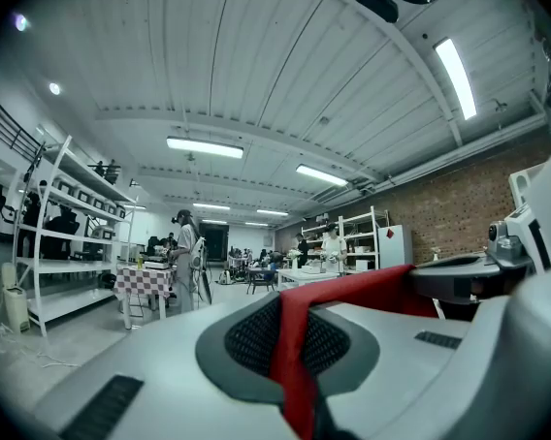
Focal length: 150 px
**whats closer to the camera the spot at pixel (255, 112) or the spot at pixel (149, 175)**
the spot at pixel (255, 112)

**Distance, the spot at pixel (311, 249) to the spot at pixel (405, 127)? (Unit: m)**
about 4.28m

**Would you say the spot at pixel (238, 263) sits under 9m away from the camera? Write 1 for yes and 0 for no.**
1

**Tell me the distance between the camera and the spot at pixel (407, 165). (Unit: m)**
about 2.61m

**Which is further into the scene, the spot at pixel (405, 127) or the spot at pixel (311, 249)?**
the spot at pixel (311, 249)

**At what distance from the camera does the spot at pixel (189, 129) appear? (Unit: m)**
about 2.00m

